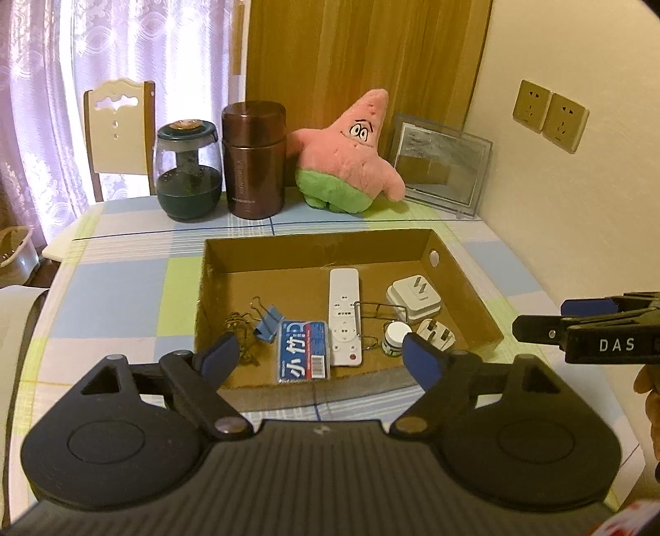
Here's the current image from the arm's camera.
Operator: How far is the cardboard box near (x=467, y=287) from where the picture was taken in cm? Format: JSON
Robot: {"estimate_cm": 37}
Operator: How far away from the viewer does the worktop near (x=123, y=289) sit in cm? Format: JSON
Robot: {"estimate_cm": 37}
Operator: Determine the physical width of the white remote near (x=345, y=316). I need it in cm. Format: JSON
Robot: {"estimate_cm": 4}
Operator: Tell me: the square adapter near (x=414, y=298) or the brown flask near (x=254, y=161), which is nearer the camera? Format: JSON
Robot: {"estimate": "square adapter"}
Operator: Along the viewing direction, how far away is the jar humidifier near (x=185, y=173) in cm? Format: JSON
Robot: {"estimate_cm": 46}
